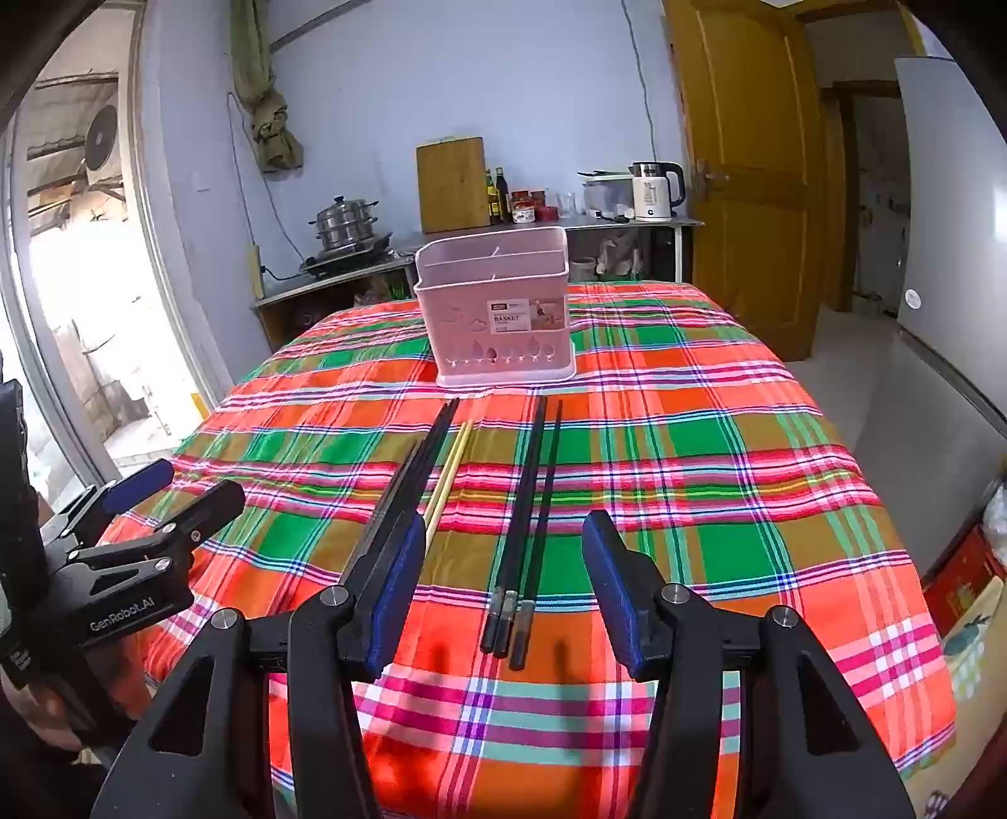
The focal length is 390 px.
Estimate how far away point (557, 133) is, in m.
1.41
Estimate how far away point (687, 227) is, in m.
1.31
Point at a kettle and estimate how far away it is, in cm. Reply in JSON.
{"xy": [652, 186], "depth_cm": 115.3}
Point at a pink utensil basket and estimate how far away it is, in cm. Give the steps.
Position in the image: (491, 294)
Edges: (422, 314), (567, 303)
Size in pixels = √((567 - 422)² + (314 - 303)²) = 145 px
Physical size ≈ 14.0 cm
Distance from the camera = focal length × physical size / size in pixels = 390 × 14.0 / 145 = 37.7 cm
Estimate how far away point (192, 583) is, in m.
0.22
